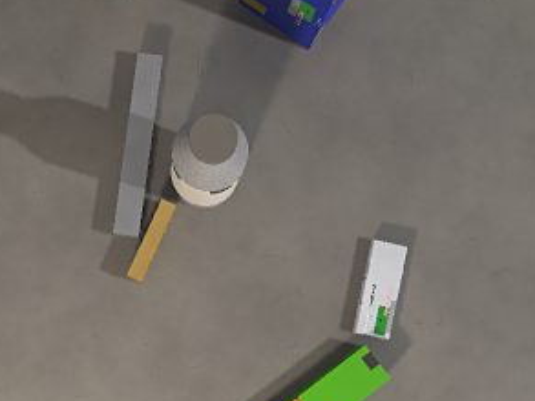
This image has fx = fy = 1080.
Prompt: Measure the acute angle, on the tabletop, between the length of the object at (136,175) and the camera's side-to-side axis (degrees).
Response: Roughly 83°.

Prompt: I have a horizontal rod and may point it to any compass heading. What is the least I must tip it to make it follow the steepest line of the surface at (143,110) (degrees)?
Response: Roughly 1°.

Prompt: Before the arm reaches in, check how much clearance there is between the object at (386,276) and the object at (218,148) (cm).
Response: Roughly 10.9 cm.

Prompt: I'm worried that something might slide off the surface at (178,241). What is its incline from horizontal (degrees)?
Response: Roughly 0°.

